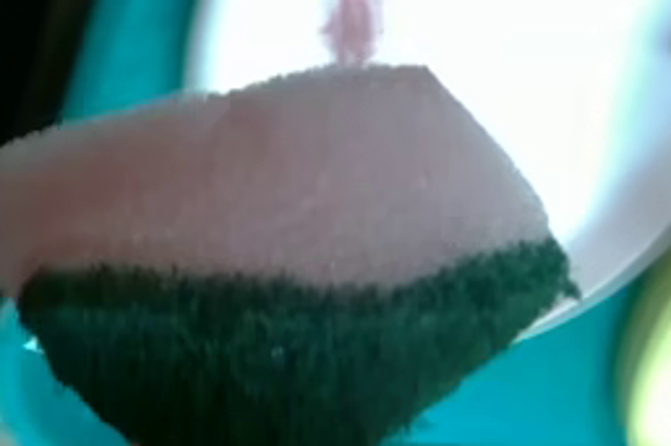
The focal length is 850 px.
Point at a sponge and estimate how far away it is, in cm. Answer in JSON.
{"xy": [270, 249], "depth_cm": 6.7}
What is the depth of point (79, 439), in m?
0.256
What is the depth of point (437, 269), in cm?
6.8
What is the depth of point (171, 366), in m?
0.065
